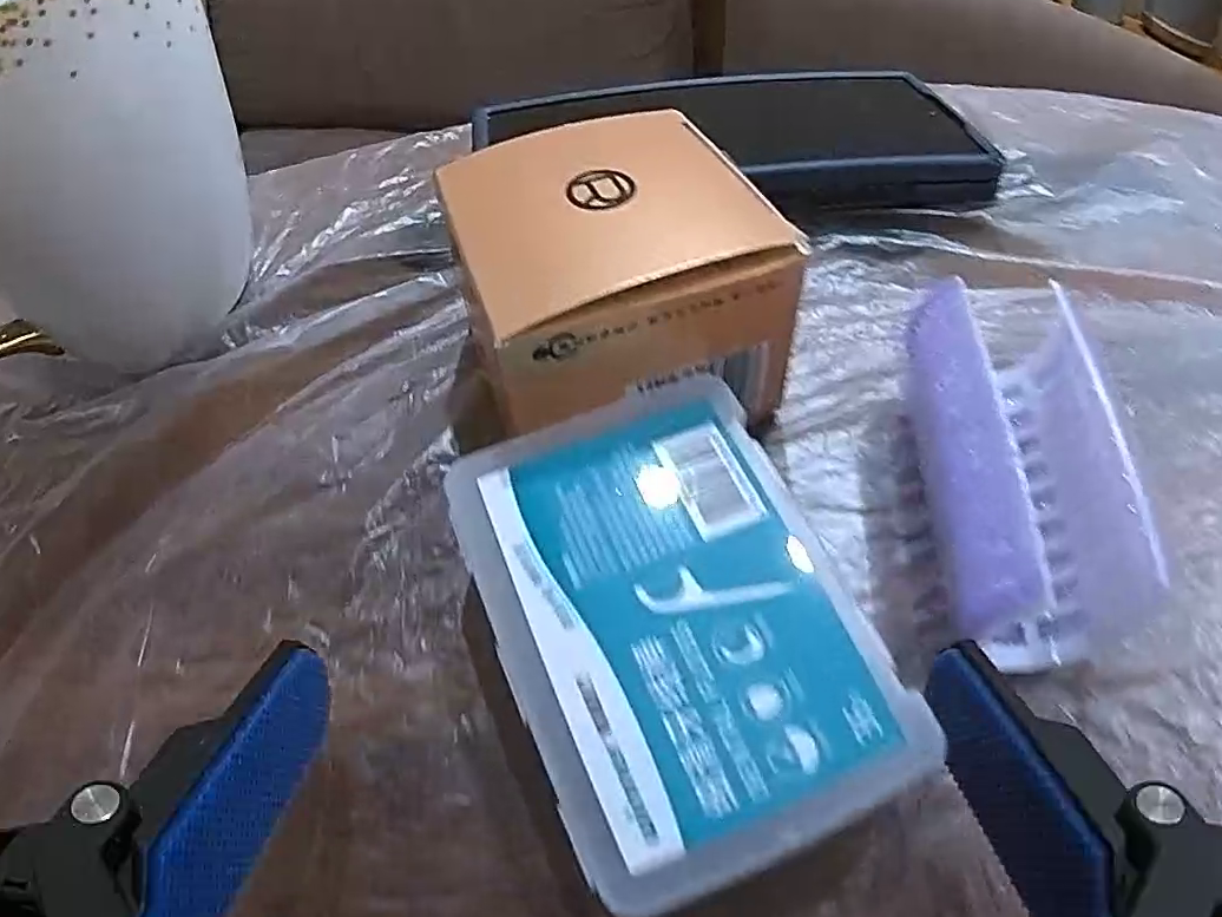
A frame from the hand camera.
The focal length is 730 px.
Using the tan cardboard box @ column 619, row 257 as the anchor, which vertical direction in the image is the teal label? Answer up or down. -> down
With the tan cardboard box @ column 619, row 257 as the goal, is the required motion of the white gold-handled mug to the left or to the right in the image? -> right
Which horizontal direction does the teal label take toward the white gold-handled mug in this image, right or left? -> left
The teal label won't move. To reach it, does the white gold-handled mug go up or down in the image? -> down
